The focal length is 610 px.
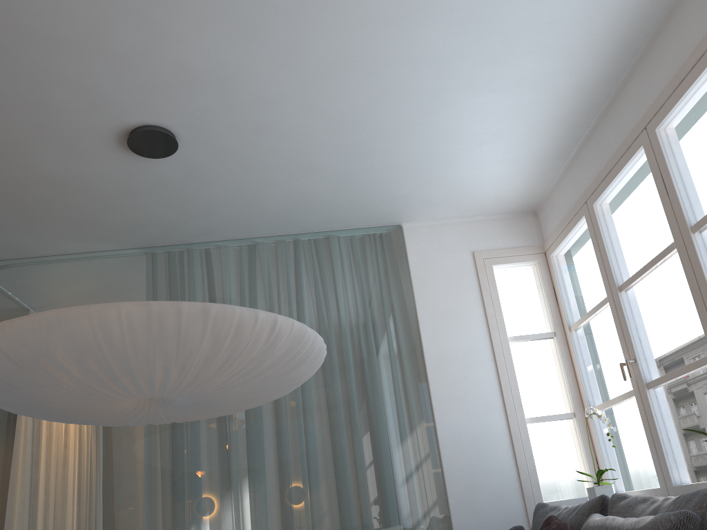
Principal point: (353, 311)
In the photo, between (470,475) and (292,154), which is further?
(470,475)

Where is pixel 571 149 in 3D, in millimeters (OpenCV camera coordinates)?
(1269, -941, 3556)

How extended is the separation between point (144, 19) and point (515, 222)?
276 centimetres

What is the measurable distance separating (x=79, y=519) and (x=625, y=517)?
9.41 feet

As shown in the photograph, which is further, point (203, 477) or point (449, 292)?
point (449, 292)

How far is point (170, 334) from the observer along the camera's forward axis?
199 centimetres

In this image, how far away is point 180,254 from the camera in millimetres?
4043

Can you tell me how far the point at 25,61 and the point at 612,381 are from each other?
2803 centimetres

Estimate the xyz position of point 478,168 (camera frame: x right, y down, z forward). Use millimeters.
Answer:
(741, -846, 3631)

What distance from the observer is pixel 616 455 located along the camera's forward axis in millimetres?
34006

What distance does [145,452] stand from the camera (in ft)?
11.8

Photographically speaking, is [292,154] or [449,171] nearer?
[292,154]

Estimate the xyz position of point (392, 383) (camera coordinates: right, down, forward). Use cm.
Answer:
(24, 45, 381)

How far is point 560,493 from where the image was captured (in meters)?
28.9

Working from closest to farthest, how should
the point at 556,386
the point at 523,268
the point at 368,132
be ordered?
the point at 368,132, the point at 556,386, the point at 523,268

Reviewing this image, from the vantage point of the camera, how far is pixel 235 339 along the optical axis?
2.11 metres

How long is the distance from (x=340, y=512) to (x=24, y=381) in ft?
6.58

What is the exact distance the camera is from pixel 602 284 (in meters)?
27.3

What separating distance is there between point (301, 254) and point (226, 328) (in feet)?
6.76

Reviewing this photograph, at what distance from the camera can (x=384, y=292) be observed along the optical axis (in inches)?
158

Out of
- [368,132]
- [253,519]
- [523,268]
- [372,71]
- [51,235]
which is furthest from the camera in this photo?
[523,268]

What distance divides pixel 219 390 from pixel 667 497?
1643 mm

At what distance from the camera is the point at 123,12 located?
2.28m
